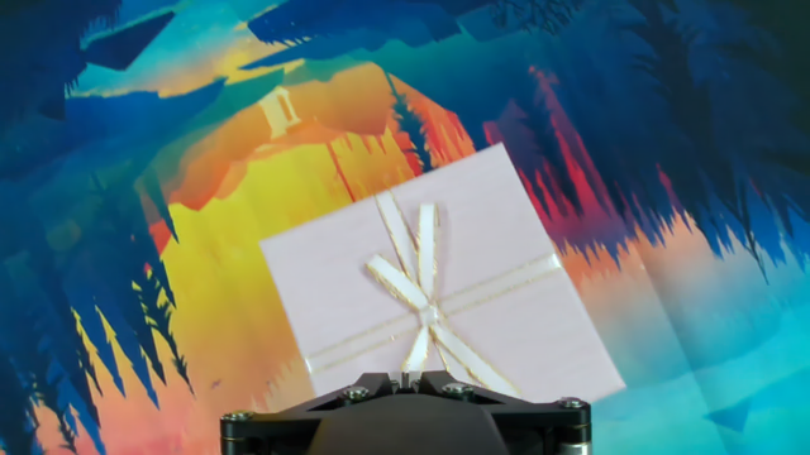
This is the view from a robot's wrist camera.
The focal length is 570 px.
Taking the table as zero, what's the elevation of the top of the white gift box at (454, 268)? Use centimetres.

9.9 cm

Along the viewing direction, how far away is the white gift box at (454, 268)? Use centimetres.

31.0 cm

